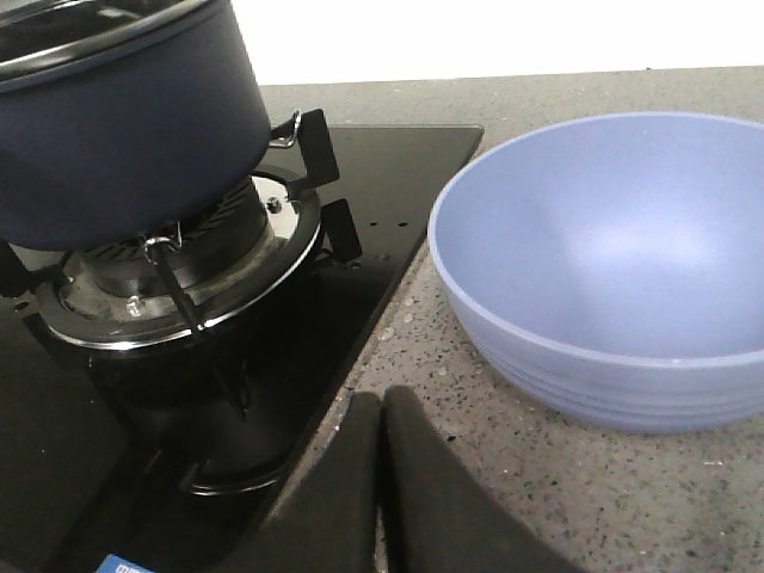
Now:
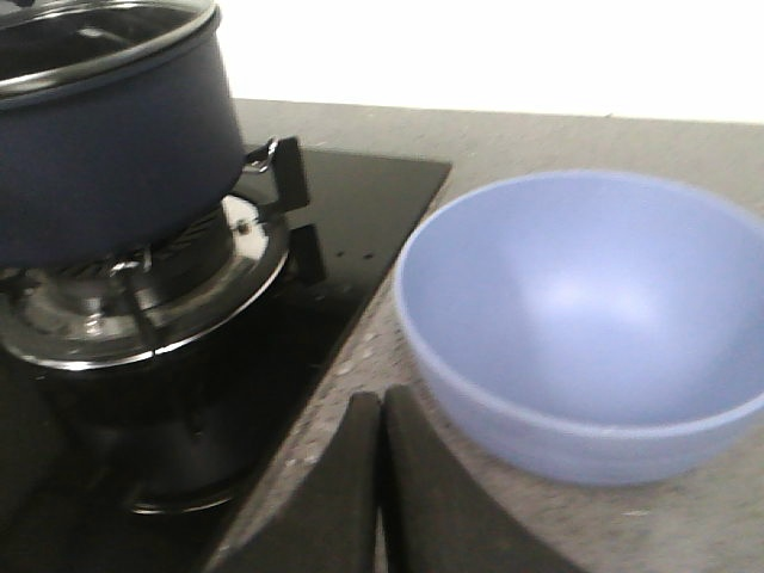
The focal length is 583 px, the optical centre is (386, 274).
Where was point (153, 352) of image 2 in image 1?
[193, 329]
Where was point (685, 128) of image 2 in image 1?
[730, 72]
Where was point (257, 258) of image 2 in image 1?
[290, 233]
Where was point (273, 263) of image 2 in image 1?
[307, 236]
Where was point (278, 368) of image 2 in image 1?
[318, 338]
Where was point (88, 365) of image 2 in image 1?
[131, 345]
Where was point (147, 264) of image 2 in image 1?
[178, 242]
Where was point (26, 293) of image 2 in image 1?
[69, 280]
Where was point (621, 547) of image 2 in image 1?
[692, 497]
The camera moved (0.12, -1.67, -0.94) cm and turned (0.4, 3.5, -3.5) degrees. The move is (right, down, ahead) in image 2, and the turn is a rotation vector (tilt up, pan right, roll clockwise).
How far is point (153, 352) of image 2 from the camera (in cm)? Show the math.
Same point in image 1: (193, 329)
Lens distortion: small
Without the rotation = (193, 329) rotated by (-0.4, -3.5, 3.5) degrees = (149, 321)
Shift in y = 321 − 352 = -31 px
Pixels from centre = 321 − 274 = 47 px
Depth = (focal length × move down − pixels from centre × move ahead) / shift = (583 × (-1.67) − 47 × (-0.94)) / (-31) = (-973.61 − (-44.18)) / (-31) = -929.43 / (-31) = 30.0 cm
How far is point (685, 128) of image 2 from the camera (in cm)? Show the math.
Same point in image 1: (730, 72)
Lens distortion: small
Without the rotation = (730, 72) rotated by (-0.4, -3.5, 3.5) degrees = (694, 103)
Shift in y = 103 − 128 = -25 px
Pixels from centre = 103 − 274 = -171 px
Depth = (focal length × move down − pixels from centre × move ahead) / shift = (583 × (-1.67) − (-171) × (-0.94)) / (-25) = (-973.61 − 160.74) / (-25) = -1134.35 / (-25) = 45.4 cm
